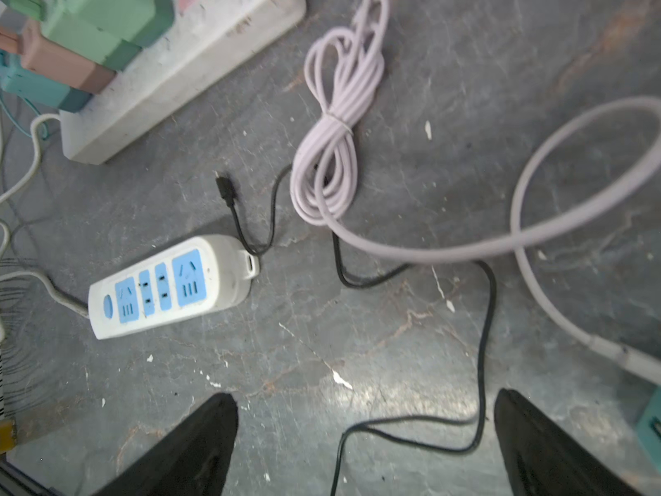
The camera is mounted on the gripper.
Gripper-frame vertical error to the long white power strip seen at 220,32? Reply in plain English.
Approximately 4.9 inches up.

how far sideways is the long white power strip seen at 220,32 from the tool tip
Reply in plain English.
Maybe 3.9 inches to the left.

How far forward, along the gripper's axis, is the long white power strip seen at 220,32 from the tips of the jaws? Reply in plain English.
About 6.3 inches.

